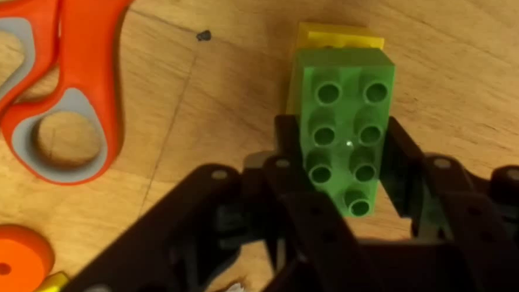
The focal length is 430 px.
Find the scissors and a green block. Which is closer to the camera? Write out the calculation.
Scissors: at (61, 20), depth ≈ 16.7 cm
Green block: at (342, 77), depth ≈ 14.5 cm
Compare the depths: 14.5 < 16.7
Answer: green block
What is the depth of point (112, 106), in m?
0.18
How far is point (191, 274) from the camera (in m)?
0.10
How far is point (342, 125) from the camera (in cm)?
15.1
